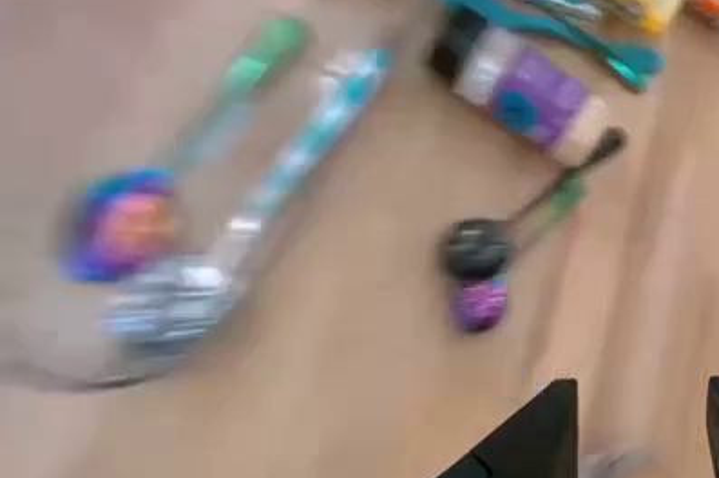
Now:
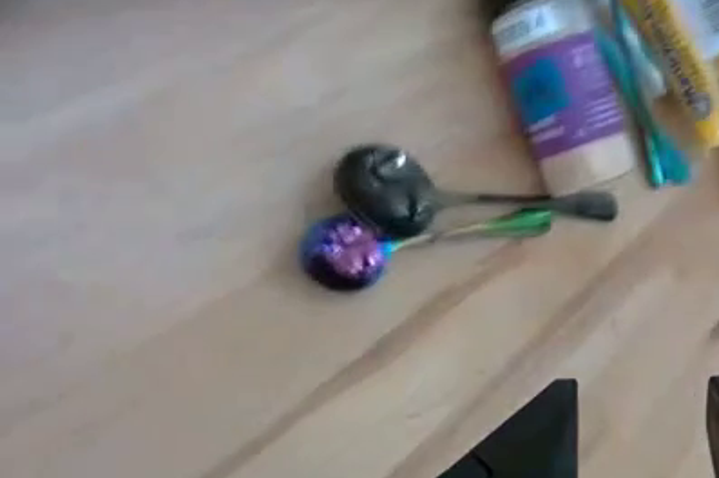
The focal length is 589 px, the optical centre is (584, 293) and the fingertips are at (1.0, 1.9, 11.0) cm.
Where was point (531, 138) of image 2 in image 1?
[530, 140]
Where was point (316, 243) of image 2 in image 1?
[463, 311]
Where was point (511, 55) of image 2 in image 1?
[484, 102]
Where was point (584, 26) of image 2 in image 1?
[514, 51]
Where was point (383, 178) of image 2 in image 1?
[473, 250]
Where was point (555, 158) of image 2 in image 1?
[556, 144]
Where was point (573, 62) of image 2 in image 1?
[524, 81]
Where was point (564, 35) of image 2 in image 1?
[507, 70]
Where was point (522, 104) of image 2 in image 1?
[510, 125]
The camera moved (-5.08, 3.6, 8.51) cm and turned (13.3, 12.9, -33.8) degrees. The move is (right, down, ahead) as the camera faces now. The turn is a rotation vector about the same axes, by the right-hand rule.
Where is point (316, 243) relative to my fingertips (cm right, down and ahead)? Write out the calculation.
In image 1: (463, 311)
Lens distortion: small
Corrected for the turn = (463, 311) rotated by (-13.3, -12.9, 33.8) degrees = (289, 331)
Disparity in y = 331 - 243 = 88 px
Pixels from centre = 331 - 293 = 38 px
Depth = (focal length * move down - pixels from centre * move ahead) / disparity = (589 * 3.6 - 38 * 8.51) / 88 = (2120.4 - 323.38) / 88 = 1797.02 / 88 = 20.4 cm
Right of the camera = (x - centre x) * depth / focal length = (316 - 584) * 20.4 / 589 = -9.3 cm
Down from the camera = (y - centre y) * depth / focal length = (243 - 293) * 20.4 / 589 = -1.7 cm
Offset = (right, down, depth) - fingertips = (-9.3, -1.7, 20.4) - (1.0, 1.9, 11.0) = (-10.3, -3.6, 9.4) cm
If I closed now, would that point be between the fingertips? no
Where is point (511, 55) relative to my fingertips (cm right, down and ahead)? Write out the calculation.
In image 1: (484, 102)
Lens distortion: small
Corrected for the turn = (484, 102) rotated by (-13.3, -12.9, 33.8) degrees = (443, 173)
Disparity in y = 173 - 55 = 118 px
Pixels from centre = 173 - 293 = -120 px
Depth = (focal length * move down - pixels from centre * move ahead) / disparity = (589 * 3.6 - (-120) * 8.51) / 118 = (2120.4 - (-1021.2)) / 118 = 3141.6 / 118 = 26.6 cm
Right of the camera = (x - centre x) * depth / focal length = (511 - 584) * 26.6 / 589 = -3.3 cm
Down from the camera = (y - centre y) * depth / focal length = (55 - 293) * 26.6 / 589 = -10.7 cm
Offset = (right, down, depth) - fingertips = (-3.3, -10.7, 26.6) - (1.0, 1.9, 11.0) = (-4.3, -12.6, 15.6) cm
If I closed now, would that point be between the fingertips? no
